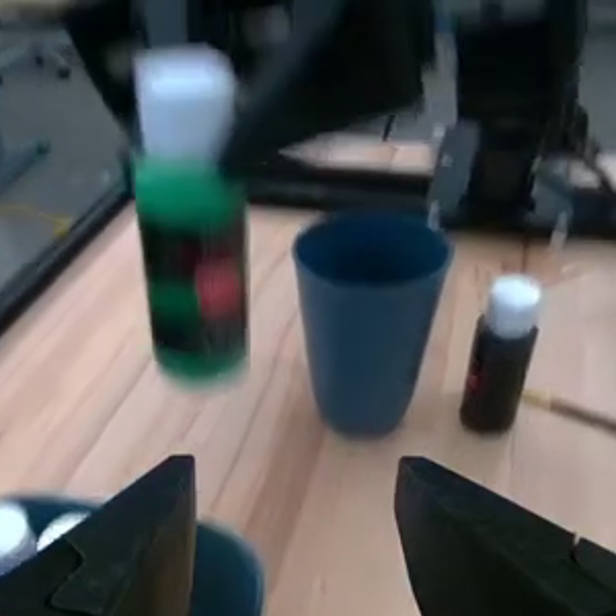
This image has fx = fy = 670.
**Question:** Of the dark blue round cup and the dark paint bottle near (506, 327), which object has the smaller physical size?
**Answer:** The dark paint bottle.

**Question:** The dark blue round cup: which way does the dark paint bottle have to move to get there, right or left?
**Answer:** Left.

